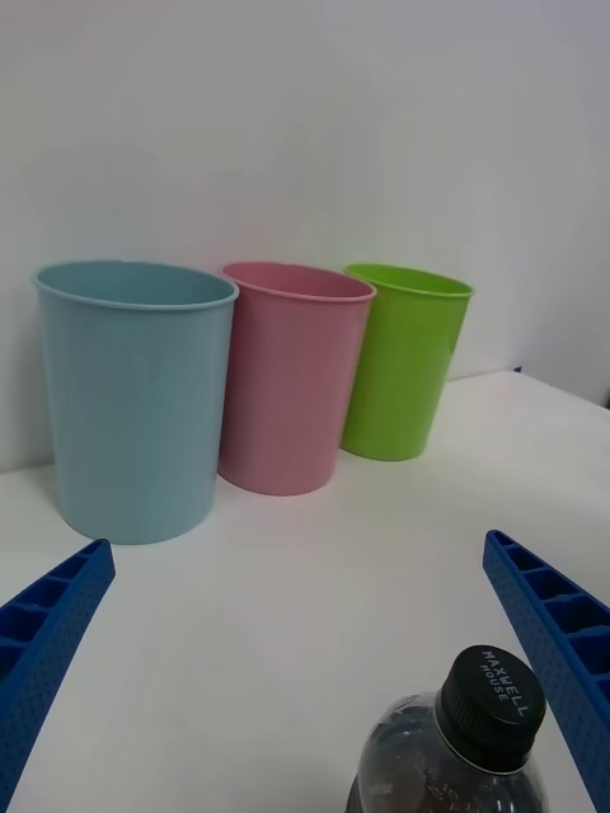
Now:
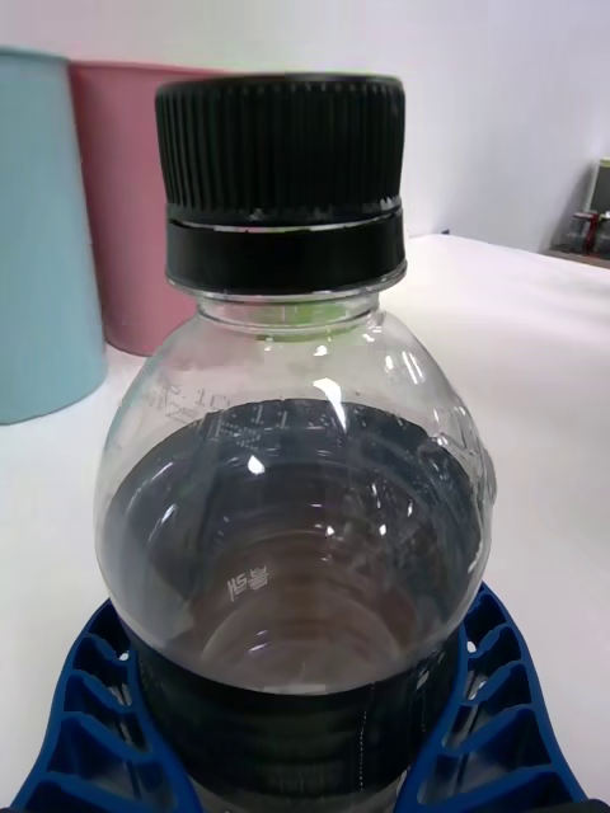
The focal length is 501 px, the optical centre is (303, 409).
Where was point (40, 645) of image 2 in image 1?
[165, 761]
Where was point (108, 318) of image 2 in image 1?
[221, 453]
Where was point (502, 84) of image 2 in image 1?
[586, 248]
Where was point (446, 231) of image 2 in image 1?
[518, 369]
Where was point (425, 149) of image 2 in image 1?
[506, 303]
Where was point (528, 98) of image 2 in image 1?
out of view
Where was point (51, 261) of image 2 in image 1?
[198, 432]
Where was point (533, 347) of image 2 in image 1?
[580, 527]
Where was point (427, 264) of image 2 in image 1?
[495, 410]
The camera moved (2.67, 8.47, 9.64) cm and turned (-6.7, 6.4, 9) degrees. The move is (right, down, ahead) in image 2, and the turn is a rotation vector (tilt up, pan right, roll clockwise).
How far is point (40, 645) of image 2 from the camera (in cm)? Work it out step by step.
In image 1: (165, 761)
Lens distortion: small
Without the rotation = (165, 761) rotated by (6.7, -6.4, -9) degrees = (166, 709)
Parallax in x = 166 - 40 = 126 px
Pixels from centre = 166 - 303 = -137 px
Depth = (focal length * move right - pixels from centre * move ahead) / parallax = (501 * 2.67 - (-137) * 9.64) / 126 = (1337.67 - (-1320.68)) / 126 = 2658.35 / 126 = 21.1 cm
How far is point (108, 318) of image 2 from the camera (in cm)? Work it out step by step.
In image 1: (221, 453)
Lens distortion: small
Without the rotation = (221, 453) rotated by (6.7, -6.4, -9) degrees = (166, 412)
Parallax in y = 412 - 318 = 94 px
Pixels from centre = 412 - 409 = 3 px
Depth = (focal length * move down - pixels from centre * move ahead) / parallax = (501 * 8.47 - 3 * 9.64) / 94 = (4243.47 - 28.92) / 94 = 4214.55 / 94 = 44.8 cm
